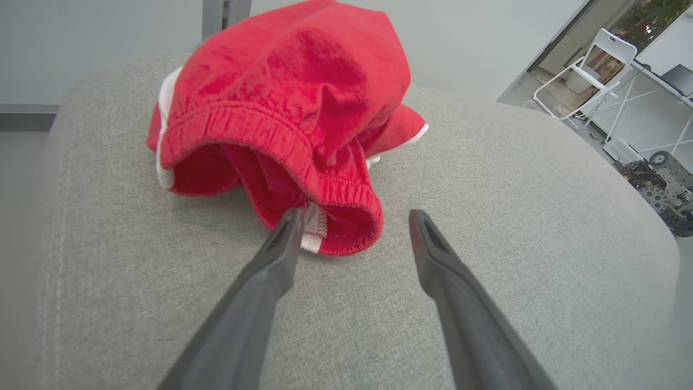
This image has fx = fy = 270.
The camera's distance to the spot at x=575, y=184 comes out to 408 millimetres.
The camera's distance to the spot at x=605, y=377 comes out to 197 millimetres.
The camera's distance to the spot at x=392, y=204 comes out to 212 millimetres.
